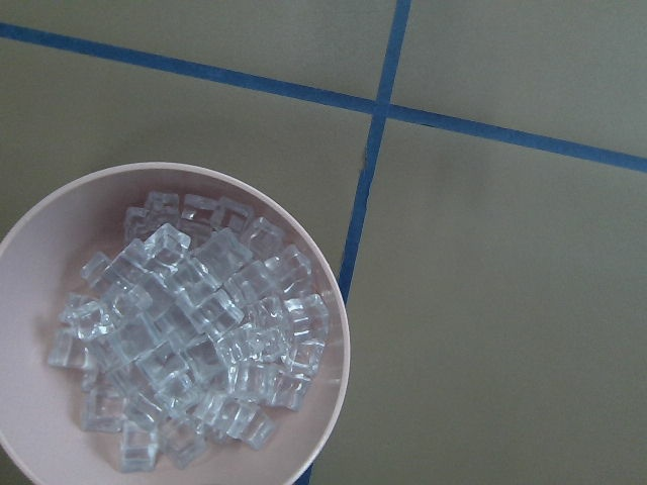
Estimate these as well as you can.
* **lens-to-surface at x=523, y=144 distance (cm):** 34
* **distance camera to the surface at x=73, y=253 (cm):** 29
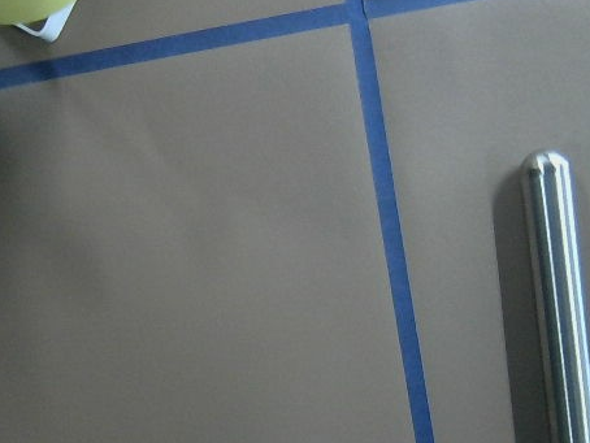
* **lens-to-surface at x=352, y=363 distance (cm):** 32
* **distance camera to the surface at x=394, y=402 (cm):** 32
